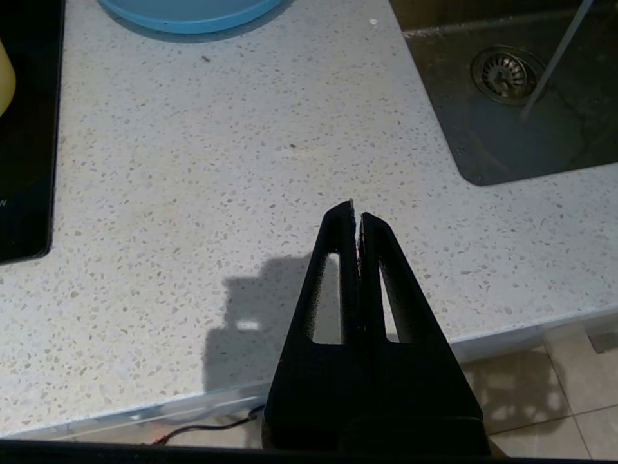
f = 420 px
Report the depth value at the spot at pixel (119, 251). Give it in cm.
28.1 cm.
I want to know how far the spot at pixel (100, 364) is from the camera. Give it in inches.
9.9 in.
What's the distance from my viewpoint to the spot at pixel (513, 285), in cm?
27.3 cm.
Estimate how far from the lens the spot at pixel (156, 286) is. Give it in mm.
272 mm.
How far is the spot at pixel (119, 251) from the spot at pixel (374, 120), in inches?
8.3 in.
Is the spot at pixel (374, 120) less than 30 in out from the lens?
Yes.
